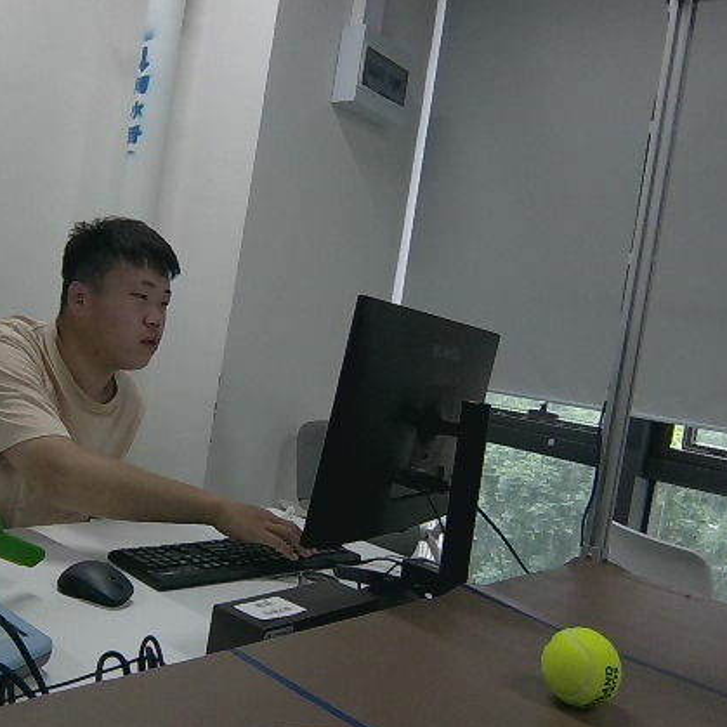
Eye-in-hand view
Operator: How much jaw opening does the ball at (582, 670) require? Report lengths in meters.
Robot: 0.067 m
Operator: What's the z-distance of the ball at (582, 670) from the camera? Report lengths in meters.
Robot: 0.699 m
